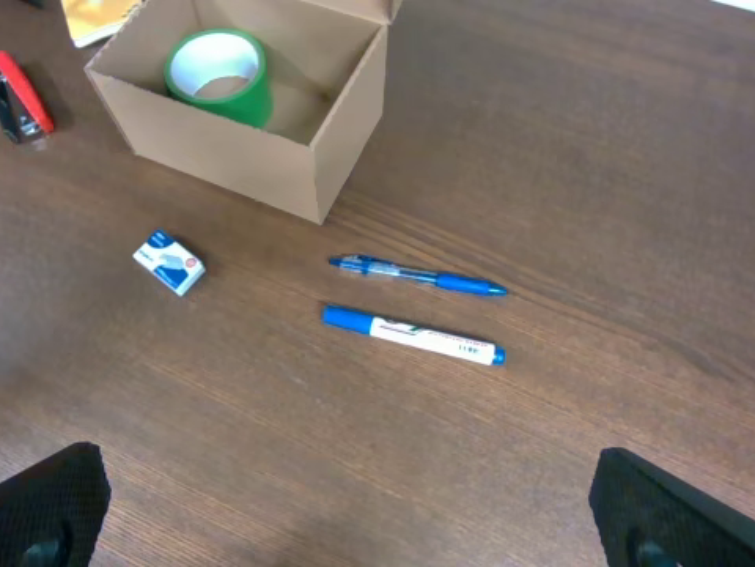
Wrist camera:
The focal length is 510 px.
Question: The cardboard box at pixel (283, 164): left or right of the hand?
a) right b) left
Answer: b

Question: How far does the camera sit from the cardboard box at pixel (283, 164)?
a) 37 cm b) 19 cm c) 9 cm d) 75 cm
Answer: a

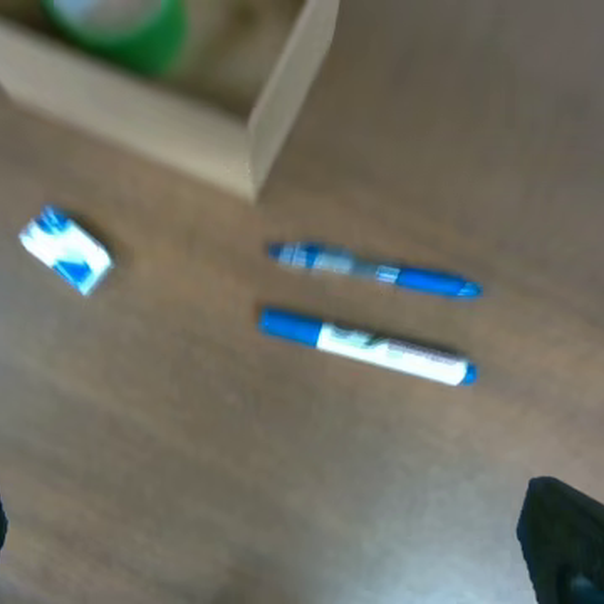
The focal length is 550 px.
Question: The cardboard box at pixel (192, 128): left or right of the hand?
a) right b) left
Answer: b

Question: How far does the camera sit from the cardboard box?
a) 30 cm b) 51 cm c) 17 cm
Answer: a

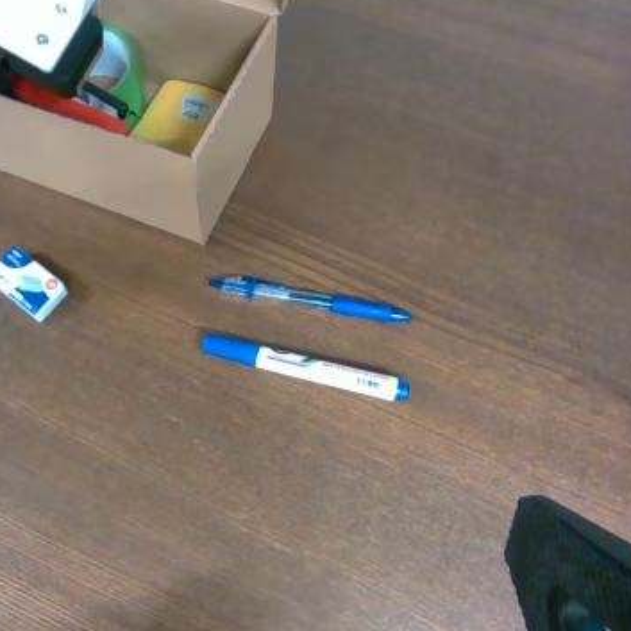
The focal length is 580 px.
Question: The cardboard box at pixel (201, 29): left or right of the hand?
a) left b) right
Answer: a

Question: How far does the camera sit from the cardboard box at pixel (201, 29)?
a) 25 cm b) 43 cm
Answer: b

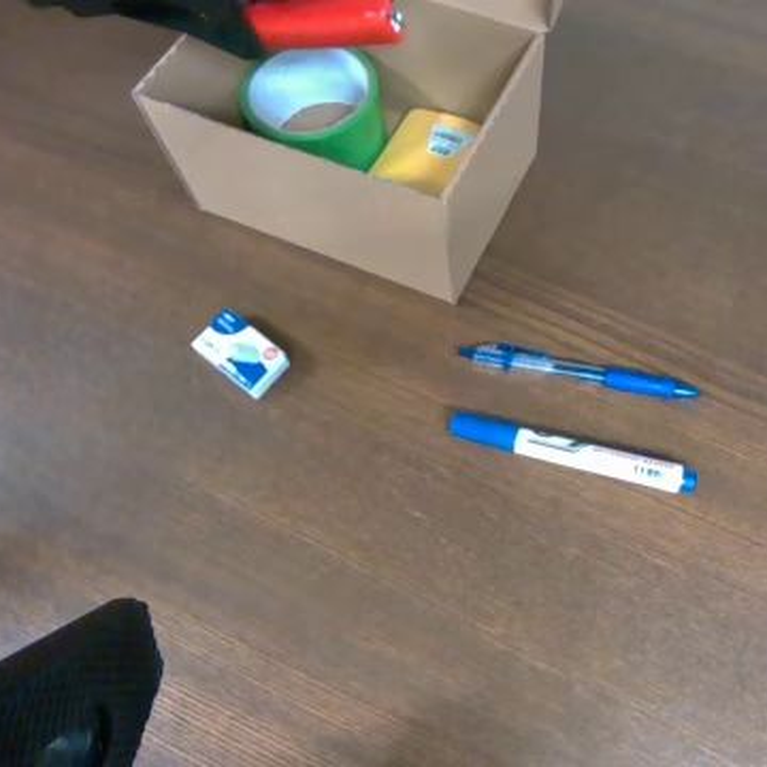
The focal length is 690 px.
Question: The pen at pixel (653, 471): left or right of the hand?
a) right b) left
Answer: a

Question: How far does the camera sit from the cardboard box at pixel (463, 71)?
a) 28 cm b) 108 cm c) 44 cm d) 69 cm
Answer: c

